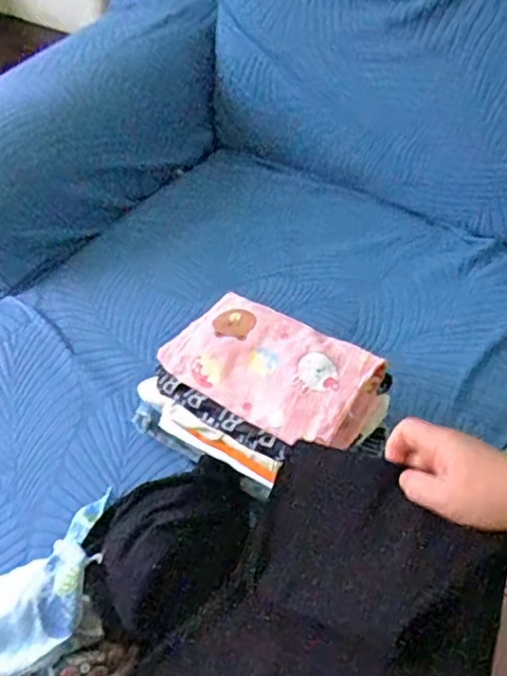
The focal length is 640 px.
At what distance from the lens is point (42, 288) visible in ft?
3.431

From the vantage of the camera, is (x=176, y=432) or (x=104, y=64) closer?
(x=176, y=432)

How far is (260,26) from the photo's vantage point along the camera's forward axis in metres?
1.207

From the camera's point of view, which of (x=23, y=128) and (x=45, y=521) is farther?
(x=23, y=128)

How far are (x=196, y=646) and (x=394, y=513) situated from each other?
0.651ft

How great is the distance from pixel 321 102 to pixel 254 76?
137 mm

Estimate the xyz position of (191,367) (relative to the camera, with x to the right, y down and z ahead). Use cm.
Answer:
(-6.9, 3.4, 71.6)

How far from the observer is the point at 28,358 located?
958 mm

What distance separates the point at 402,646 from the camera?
455mm

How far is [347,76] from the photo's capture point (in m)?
1.167

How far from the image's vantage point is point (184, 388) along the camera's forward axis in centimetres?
72.1

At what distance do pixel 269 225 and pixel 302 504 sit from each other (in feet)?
2.131

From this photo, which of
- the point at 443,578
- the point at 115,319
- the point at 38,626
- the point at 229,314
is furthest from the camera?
the point at 115,319

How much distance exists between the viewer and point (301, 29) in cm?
119.5

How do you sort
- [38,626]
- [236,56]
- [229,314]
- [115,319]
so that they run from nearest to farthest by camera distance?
1. [38,626]
2. [229,314]
3. [115,319]
4. [236,56]

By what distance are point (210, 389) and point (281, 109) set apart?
0.734 m

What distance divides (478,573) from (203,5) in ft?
3.663

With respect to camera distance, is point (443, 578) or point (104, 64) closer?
point (443, 578)

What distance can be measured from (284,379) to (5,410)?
45.5 cm

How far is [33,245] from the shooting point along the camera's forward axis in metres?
1.074

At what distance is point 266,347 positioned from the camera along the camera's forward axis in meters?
0.704

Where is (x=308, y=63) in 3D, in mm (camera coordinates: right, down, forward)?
(102, -506, 1204)

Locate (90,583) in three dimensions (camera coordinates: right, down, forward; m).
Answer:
(-0.165, 0.250, 0.640)
